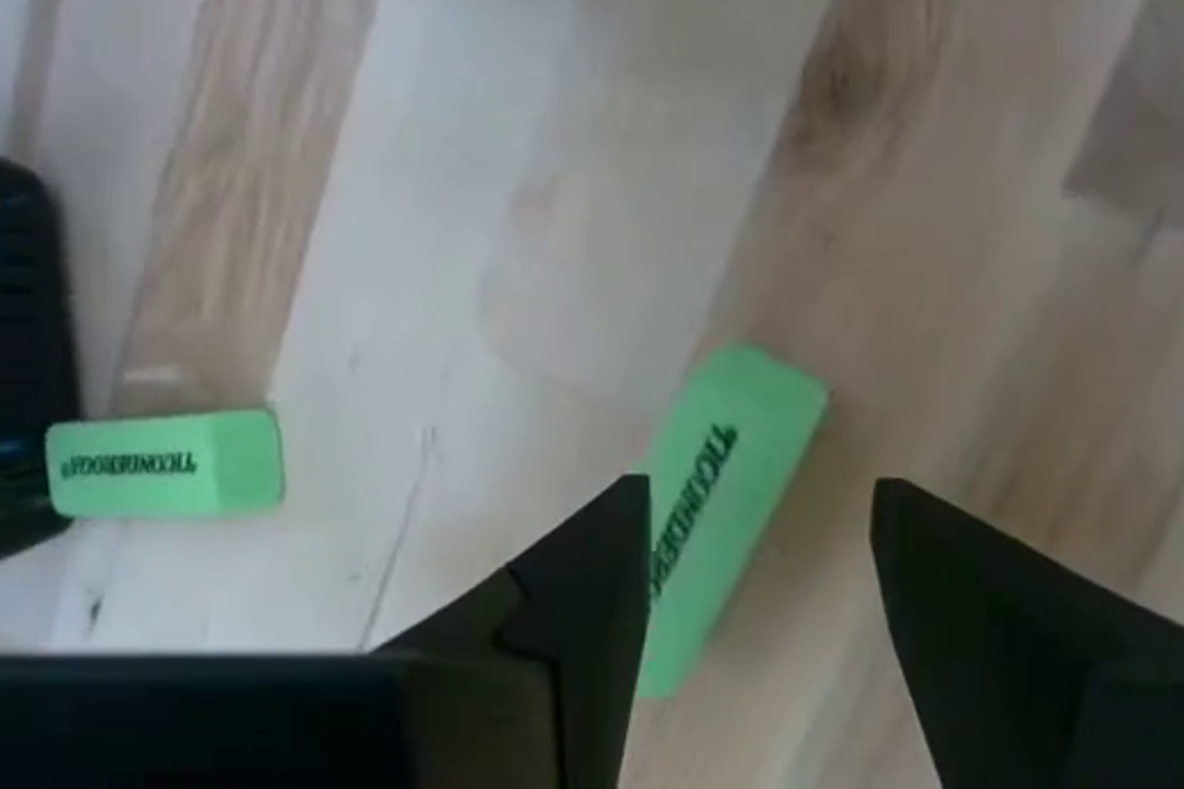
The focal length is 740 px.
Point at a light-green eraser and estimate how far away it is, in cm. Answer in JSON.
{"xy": [193, 465], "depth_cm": 15.3}
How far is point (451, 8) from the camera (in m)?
0.137
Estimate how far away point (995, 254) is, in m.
0.110
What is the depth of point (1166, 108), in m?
0.103
